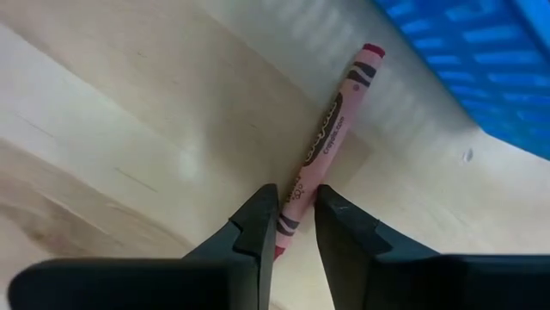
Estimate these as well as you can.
shift to point the jaws at the red crayon seen at (326, 150) ... Right 0.8 centimeters / up 2.2 centimeters.
L/R offset from the gripper to the blue bin seen at (481, 60) ... Right 4.4 centimeters.
the blue bin seen at (481, 60) vert. offset from the gripper axis, wrist cam ... Up 5.3 centimeters.
